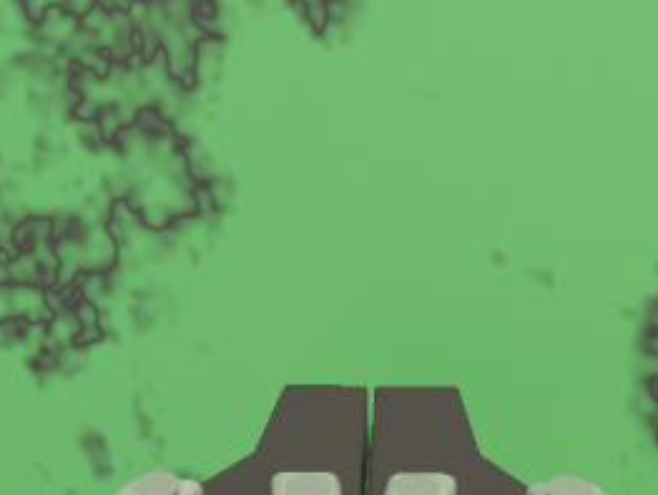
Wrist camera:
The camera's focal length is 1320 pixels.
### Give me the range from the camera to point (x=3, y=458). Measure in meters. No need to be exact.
approx. 0.19 m

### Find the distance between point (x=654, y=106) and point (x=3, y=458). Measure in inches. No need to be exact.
approx. 4 in

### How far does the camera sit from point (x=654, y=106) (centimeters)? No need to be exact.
approx. 15 cm

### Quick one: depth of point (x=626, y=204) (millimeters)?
approx. 151 mm

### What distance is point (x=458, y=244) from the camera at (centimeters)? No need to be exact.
approx. 16 cm

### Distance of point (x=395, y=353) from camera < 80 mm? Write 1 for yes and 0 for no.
0

